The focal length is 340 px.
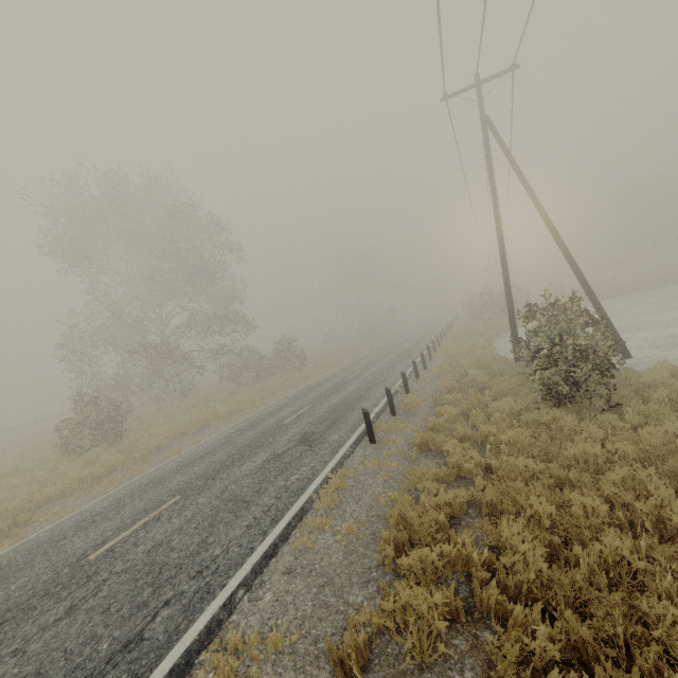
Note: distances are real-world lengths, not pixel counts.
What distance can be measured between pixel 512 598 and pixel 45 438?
3269 cm

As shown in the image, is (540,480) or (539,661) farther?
(540,480)

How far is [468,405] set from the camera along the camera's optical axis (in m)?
10.4

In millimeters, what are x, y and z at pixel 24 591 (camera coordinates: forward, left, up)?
(6070, 5625, -4524)

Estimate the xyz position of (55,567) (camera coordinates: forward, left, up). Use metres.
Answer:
(6.66, 5.57, -4.49)

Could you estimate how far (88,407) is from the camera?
17.3m

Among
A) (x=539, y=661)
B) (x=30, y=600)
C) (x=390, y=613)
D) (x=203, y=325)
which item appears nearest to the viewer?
(x=539, y=661)

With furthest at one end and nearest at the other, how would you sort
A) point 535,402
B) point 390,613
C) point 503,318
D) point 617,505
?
point 503,318 > point 535,402 > point 617,505 > point 390,613

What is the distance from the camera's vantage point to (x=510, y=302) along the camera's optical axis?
1451 cm

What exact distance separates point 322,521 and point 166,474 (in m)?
6.86

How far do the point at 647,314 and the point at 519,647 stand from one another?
2680 cm

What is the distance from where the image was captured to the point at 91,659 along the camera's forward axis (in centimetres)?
432

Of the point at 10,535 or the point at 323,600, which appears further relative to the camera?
the point at 10,535

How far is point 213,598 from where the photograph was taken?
4.98 metres

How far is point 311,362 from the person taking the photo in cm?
3459

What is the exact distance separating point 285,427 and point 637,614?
10629 mm

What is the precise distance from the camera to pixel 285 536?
623cm

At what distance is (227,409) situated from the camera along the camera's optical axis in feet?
64.5

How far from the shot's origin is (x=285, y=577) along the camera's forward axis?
528 centimetres

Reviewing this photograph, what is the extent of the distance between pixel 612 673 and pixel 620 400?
7415 millimetres

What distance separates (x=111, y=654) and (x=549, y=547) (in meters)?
5.98
